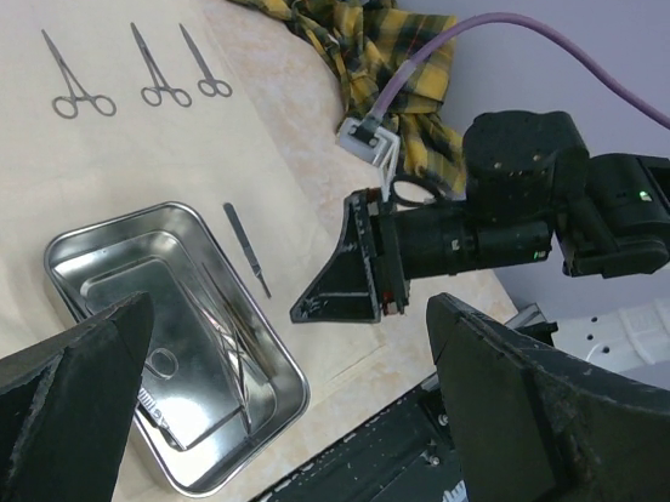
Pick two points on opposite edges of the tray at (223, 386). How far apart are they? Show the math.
Real span ≈ 24.5 cm
Edge pixels: (98, 225), (250, 458)
Apparent span = sqrt((250 - 98)^2 + (458 - 225)^2) = 278 px
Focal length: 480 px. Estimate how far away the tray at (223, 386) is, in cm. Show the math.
Depth = focal length * real span / apparent span = 480 * 24.5 / 278 = 42.3 cm
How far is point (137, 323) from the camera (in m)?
0.136
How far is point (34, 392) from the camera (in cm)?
8.2
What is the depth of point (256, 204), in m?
0.591
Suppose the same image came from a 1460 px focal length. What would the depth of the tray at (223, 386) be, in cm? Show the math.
Depth = focal length * real span / apparent span = 1460 * 24.5 / 278 = 128.7 cm
